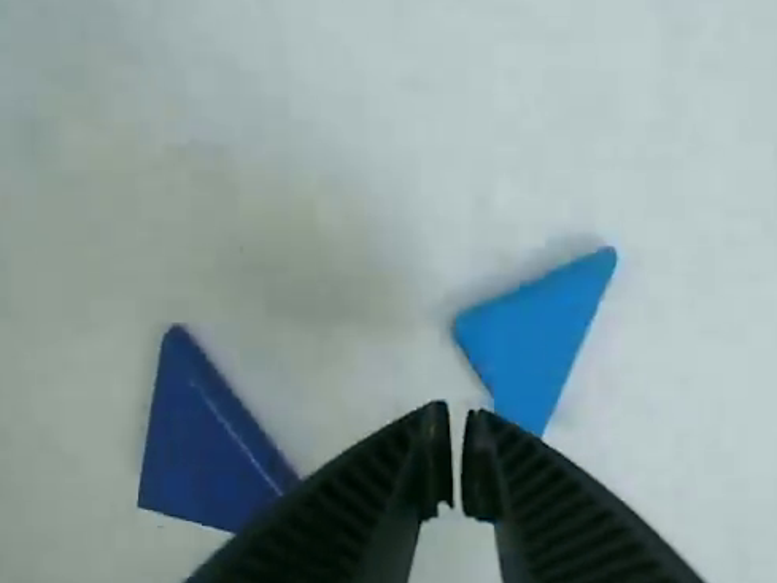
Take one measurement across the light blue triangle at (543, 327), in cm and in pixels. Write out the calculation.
Actual span ≈ 2.1 cm
Opposite edges: (481, 300), (581, 344)
Span in the image = √((581 - 481)² + (344 - 300)²) = 109 px
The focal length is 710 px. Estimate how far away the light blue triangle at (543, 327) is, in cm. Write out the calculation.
Depth = focal length × actual span / span in the image = 710 × 2.1 / 109 = 13.7 cm
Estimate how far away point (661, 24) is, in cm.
11.5
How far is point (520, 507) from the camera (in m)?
0.102
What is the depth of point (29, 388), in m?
0.157
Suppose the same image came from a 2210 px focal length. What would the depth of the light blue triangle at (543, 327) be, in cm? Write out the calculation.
Depth = focal length × actual span / span in the image = 2210 × 2.1 / 109 = 42.6 cm
